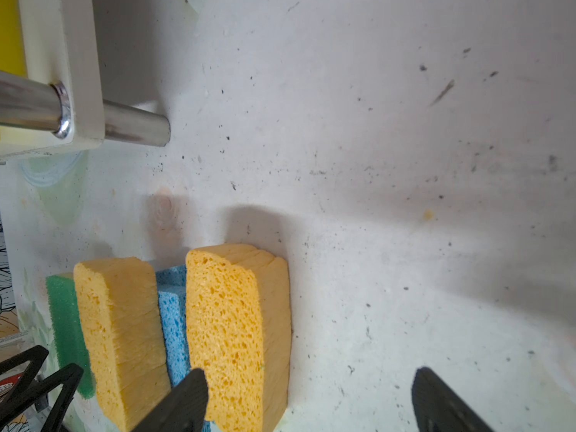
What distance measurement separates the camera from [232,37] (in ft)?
0.587

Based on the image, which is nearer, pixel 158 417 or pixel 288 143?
pixel 158 417

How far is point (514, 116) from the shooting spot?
9.7 cm

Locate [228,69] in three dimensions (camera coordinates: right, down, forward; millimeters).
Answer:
(-38, -90, 183)

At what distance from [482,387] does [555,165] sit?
95mm

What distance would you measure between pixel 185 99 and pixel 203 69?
0.087 ft

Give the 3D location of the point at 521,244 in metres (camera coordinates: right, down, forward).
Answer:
(0.097, 0.011, 0.097)

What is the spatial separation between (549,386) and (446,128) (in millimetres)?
111

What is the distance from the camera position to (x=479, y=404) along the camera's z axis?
10.8 centimetres

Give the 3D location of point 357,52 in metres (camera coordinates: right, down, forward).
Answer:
(0.036, -0.076, 0.132)

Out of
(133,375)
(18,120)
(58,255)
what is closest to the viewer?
(18,120)

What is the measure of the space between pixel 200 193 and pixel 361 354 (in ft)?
0.518

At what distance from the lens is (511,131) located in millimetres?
98

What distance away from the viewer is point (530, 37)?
94 mm

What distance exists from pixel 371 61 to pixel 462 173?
0.220 feet

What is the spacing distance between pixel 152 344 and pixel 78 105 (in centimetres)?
15.3

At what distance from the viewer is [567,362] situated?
0.296 ft

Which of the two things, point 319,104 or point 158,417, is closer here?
point 158,417

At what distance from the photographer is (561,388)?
0.091 meters

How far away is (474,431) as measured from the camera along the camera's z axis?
5.7 centimetres

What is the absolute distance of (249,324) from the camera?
0.146 m

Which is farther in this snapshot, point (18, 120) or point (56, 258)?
point (56, 258)

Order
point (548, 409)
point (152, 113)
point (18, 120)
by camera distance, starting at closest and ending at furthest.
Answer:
point (548, 409), point (18, 120), point (152, 113)
